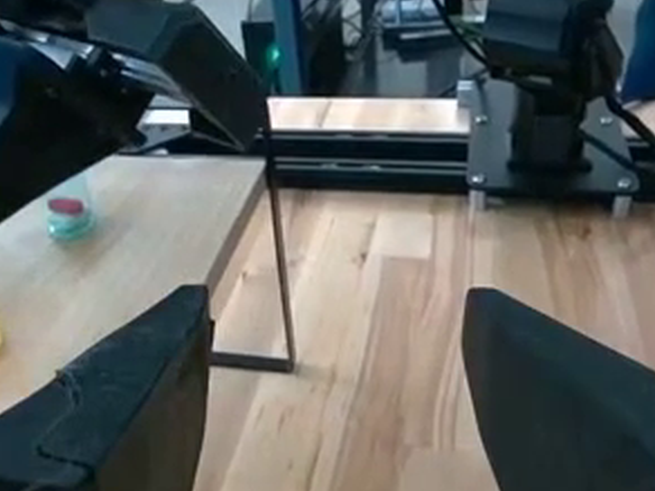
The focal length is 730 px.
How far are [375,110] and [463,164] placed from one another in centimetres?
15.6

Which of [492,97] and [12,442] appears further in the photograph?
[492,97]

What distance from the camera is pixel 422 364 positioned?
0.446 meters

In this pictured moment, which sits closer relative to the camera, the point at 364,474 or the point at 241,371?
the point at 364,474

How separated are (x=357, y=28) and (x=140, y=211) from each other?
7.611ft

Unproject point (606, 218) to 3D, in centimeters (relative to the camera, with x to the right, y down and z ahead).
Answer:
(20.8, -2.1, 55.5)

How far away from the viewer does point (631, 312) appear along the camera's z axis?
1.544 feet

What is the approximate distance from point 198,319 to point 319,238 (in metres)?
0.469

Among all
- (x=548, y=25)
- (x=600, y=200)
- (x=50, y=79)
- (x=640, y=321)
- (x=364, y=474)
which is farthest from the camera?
(x=600, y=200)

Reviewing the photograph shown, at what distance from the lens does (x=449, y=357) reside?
0.450 metres

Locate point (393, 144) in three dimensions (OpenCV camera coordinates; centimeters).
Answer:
(5.7, -8.9, 63.7)

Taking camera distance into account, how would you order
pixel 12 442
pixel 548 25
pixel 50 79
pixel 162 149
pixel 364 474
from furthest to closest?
pixel 162 149, pixel 548 25, pixel 364 474, pixel 50 79, pixel 12 442

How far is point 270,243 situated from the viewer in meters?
0.561

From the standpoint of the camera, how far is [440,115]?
0.711m

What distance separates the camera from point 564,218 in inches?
22.00

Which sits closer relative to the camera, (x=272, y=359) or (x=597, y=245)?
(x=272, y=359)

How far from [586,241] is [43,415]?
0.514 metres

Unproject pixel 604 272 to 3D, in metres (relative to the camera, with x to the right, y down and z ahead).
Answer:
(0.186, 0.017, 0.504)

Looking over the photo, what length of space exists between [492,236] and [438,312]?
0.095m

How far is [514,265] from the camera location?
0.517 meters

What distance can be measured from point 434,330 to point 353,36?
2169 mm

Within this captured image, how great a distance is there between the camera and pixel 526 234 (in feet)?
1.793

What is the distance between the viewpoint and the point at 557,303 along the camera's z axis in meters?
0.481
